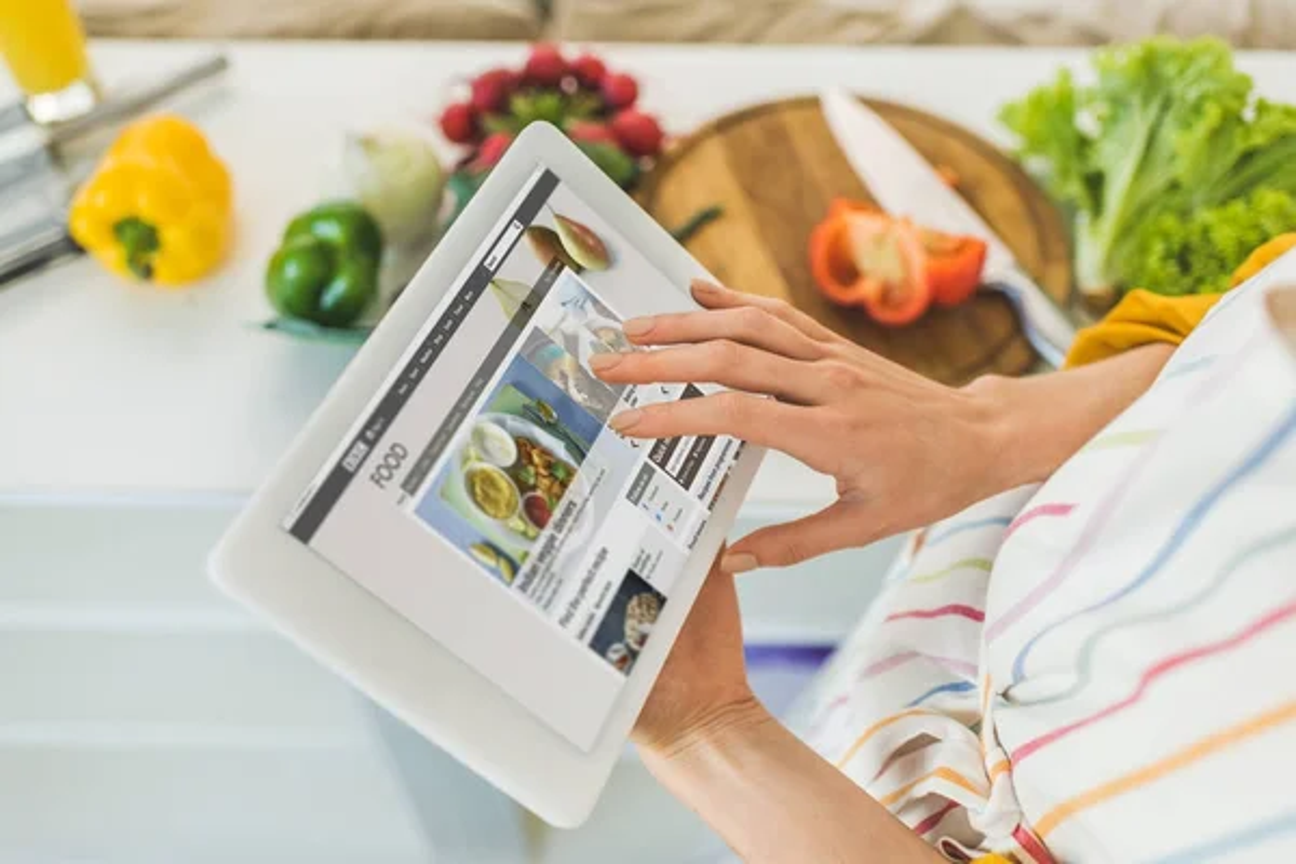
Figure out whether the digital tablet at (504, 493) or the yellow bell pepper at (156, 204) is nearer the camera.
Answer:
The yellow bell pepper at (156, 204) and the digital tablet at (504, 493) differ in depth, and the closer of them is the digital tablet.
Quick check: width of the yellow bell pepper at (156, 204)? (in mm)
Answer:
The yellow bell pepper at (156, 204) is roughly 91 mm across.
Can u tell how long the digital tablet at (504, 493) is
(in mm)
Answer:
A ruler laid along the digital tablet at (504, 493) would read about 234 mm.
